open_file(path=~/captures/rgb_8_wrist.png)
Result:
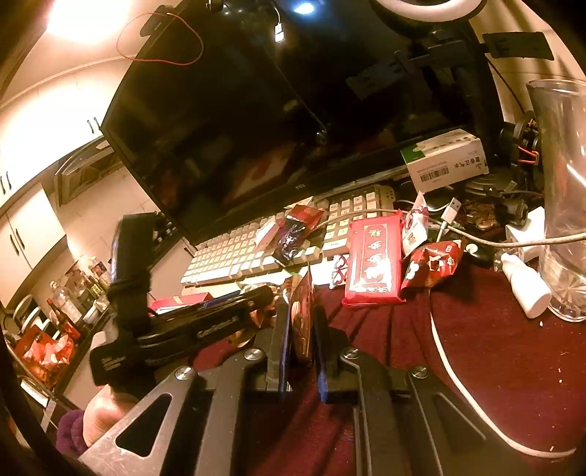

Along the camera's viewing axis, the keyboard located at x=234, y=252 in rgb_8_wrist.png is 15.4 inches out.
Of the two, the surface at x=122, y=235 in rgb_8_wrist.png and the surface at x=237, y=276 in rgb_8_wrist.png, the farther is the surface at x=237, y=276 in rgb_8_wrist.png.
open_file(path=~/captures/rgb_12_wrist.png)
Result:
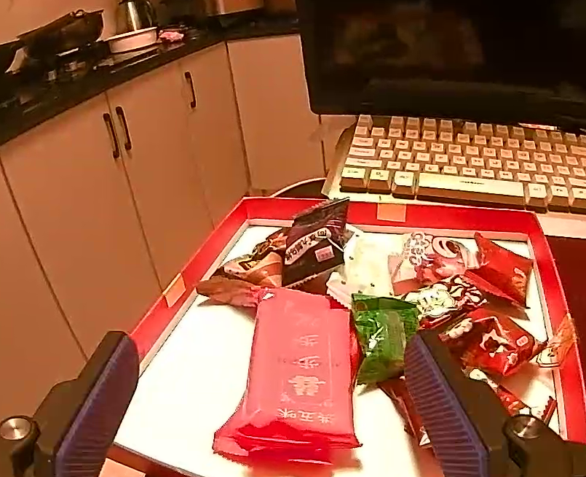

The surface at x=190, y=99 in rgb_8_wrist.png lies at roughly 11.2 inches from the camera.
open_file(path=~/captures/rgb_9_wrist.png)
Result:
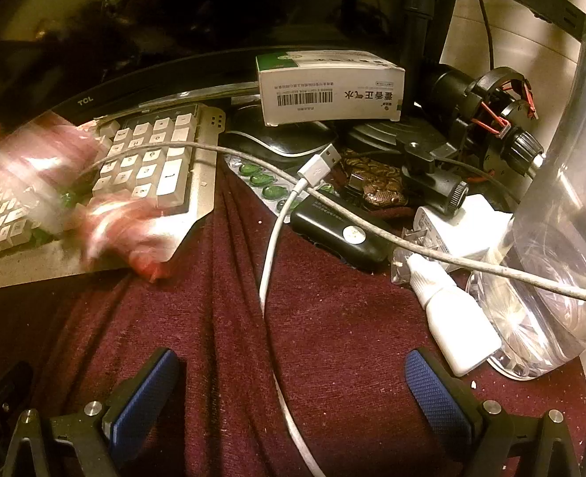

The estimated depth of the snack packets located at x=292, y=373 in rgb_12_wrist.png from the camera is 8.2 inches.
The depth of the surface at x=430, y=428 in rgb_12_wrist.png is 3.7 inches.
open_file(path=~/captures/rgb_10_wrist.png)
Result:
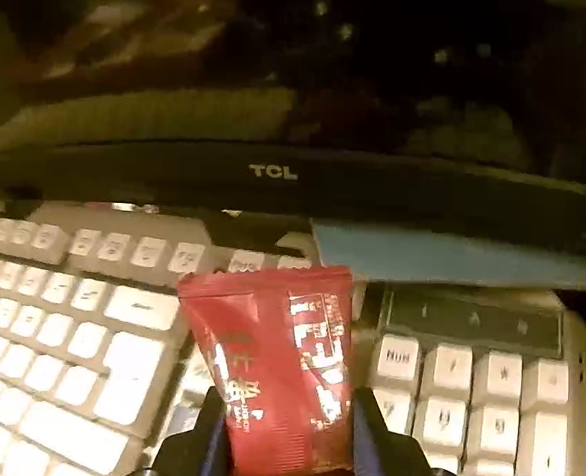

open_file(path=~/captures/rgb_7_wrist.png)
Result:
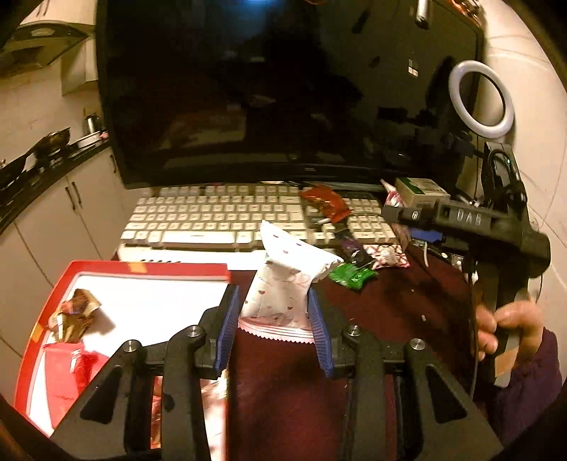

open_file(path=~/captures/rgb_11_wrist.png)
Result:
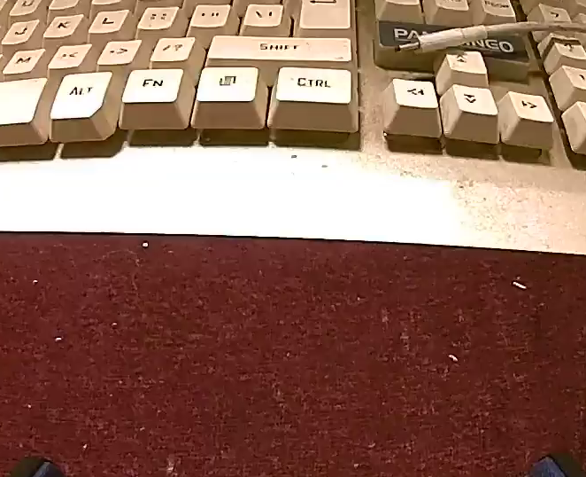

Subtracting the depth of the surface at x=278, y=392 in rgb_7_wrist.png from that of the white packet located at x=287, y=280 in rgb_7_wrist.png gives -1.3 inches.
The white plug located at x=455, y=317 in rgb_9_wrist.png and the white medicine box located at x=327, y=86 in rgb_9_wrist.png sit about 6.0 inches from each other.
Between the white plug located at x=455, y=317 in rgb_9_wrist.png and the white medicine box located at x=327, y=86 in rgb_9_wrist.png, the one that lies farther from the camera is the white medicine box.
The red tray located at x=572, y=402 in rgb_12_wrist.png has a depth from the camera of 7.5 inches.
